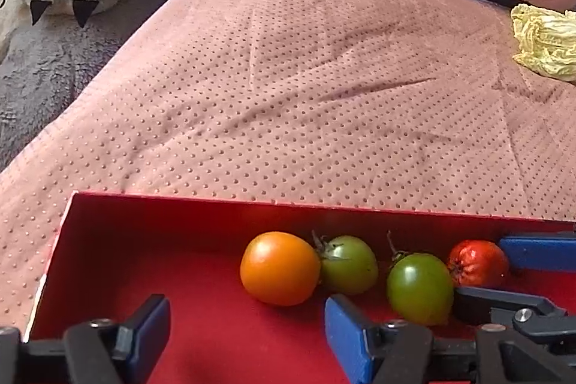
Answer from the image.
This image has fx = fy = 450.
To stack the orange tomato at (279, 263) on top of the red fruit at (475, 263), which way across the picture must the orange tomato at (279, 263) be moved, left or right? right
Should the operator aim the camera further right or left to frame the red fruit at (475, 263) in the middle? right
